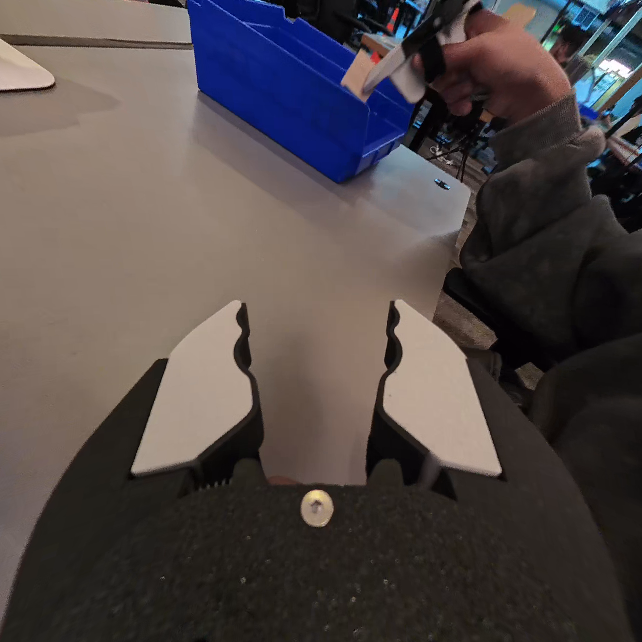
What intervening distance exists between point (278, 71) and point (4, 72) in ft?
0.925

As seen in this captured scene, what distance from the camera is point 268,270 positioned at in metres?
0.256

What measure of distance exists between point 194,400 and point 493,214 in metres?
0.399

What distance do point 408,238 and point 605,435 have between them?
11.14 inches

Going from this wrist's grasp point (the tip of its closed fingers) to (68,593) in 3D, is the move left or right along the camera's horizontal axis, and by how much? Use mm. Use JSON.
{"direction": "left", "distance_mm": 39}

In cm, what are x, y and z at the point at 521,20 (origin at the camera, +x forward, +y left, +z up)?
(162.3, -121.0, 180.8)

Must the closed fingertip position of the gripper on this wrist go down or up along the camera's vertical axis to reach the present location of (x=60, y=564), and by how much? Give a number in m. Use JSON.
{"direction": "down", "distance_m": 0.051}

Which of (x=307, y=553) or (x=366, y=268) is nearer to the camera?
(x=307, y=553)

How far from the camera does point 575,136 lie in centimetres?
28.1

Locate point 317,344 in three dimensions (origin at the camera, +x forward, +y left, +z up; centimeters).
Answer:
(22.8, 0.3, -2.0)

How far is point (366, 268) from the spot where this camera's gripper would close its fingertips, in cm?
18.0

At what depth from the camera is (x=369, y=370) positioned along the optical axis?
0.758 feet

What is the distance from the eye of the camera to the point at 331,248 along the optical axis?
1.004ft

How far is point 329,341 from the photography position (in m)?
0.234

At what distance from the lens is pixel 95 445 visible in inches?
2.50

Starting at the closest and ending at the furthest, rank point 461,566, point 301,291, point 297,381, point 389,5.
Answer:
point 461,566 → point 297,381 → point 301,291 → point 389,5

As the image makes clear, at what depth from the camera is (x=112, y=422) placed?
0.069m

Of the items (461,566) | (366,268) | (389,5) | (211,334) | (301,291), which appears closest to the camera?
(461,566)

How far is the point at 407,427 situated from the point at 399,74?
40.6 centimetres

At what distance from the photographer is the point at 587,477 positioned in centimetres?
20.4

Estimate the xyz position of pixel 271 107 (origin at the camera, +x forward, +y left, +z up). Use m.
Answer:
(0.368, 0.068, 0.292)

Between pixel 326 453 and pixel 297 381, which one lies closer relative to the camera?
pixel 326 453

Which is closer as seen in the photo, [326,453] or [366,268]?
[326,453]

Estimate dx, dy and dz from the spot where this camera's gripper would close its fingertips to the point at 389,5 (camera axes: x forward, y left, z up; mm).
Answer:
(4226, -1110, 5103)

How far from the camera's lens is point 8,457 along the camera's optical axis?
13.0 centimetres

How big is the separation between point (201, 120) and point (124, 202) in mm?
204

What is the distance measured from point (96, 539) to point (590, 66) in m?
4.290
